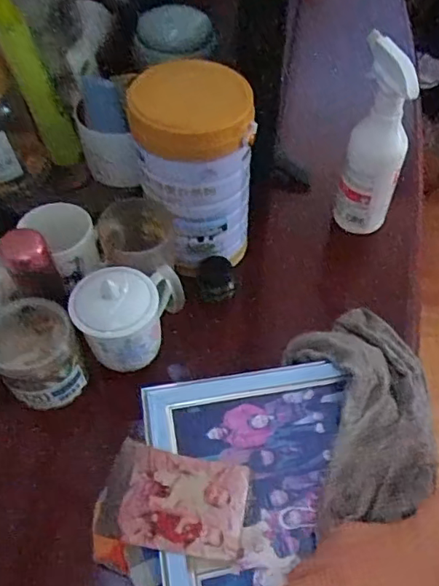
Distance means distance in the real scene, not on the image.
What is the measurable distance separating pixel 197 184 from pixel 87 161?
17.6cm

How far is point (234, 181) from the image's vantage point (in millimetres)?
588

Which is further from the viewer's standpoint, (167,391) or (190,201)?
(190,201)

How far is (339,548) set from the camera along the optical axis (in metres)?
0.403

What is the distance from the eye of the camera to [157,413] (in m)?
0.526

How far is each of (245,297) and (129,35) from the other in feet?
1.463

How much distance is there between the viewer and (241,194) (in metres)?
0.610

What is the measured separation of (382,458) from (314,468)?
0.212 feet

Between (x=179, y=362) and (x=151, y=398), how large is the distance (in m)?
0.501

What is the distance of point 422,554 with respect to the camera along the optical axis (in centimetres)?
37.5

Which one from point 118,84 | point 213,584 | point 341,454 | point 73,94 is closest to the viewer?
point 213,584

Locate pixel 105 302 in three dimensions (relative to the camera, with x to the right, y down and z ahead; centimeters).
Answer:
(-11.0, 1.0, 53.9)

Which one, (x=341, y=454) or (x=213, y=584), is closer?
(x=213, y=584)

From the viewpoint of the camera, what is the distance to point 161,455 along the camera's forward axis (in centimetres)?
49.5

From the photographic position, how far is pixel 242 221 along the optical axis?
2.115 feet

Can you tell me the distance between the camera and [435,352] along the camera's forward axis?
140.8 centimetres

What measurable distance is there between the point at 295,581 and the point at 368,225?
1.497ft

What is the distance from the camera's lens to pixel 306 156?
886mm

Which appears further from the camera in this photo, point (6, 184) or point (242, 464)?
point (6, 184)

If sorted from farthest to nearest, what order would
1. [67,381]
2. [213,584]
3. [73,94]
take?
[73,94]
[67,381]
[213,584]

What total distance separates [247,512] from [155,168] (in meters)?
0.351

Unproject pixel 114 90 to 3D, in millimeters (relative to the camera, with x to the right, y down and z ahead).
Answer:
(-113, -218, 619)

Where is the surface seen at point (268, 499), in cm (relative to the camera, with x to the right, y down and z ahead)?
(4.5, 19.0, 48.6)
